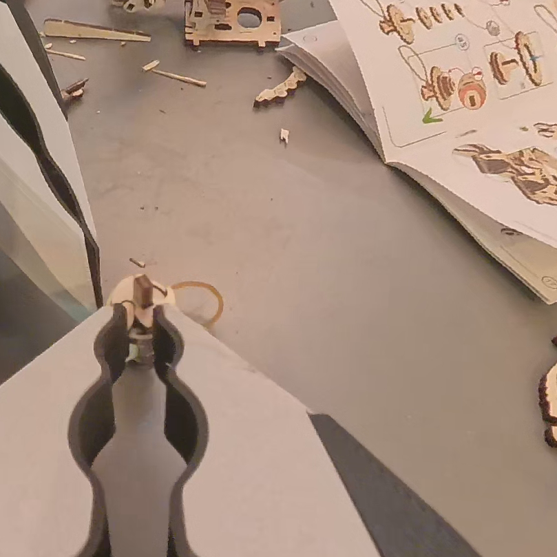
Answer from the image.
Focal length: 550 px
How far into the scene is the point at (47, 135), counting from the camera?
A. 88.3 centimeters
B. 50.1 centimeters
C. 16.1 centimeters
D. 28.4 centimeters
C
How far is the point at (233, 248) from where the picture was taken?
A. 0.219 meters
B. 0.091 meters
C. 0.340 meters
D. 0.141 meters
A
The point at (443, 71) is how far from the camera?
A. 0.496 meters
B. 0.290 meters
B
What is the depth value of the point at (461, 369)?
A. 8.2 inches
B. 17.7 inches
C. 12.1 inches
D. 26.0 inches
A
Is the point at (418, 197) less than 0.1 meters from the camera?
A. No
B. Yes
A
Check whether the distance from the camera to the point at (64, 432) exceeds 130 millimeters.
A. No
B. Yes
A
